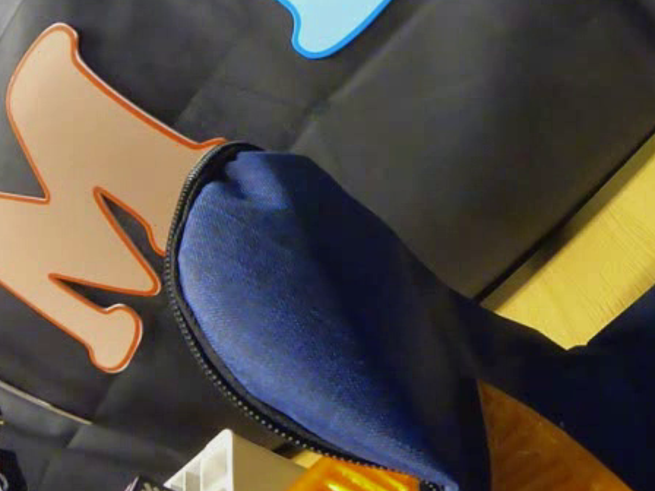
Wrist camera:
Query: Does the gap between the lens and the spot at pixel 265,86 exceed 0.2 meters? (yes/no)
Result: Yes
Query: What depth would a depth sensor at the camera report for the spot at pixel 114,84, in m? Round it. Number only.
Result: 0.43
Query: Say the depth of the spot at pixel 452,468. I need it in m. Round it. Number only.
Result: 0.09
